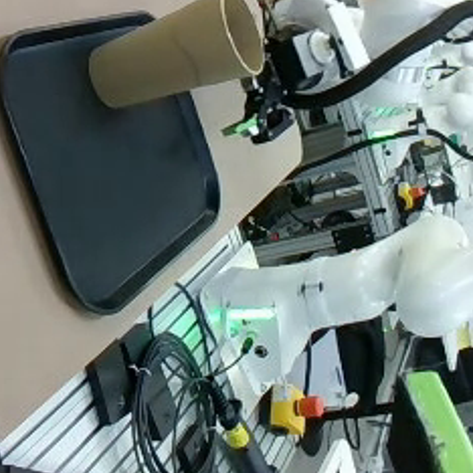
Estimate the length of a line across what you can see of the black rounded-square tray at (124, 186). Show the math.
Actual span ≈ 26.3 cm
Edges: (67, 25), (156, 272)
Span in the image = √((156 - 67)² + (272 - 25)²) = 263 px
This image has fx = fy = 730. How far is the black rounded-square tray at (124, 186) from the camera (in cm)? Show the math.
Depth = focal length · actual span / span in the image = 730 · 26.3 / 263 = 73.0 cm
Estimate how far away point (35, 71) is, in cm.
65.2
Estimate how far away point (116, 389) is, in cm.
88.4
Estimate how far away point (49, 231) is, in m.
0.606
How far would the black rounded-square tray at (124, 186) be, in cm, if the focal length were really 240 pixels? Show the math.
Depth = focal length · actual span / span in the image = 240 · 26.3 / 263 = 24.0 cm
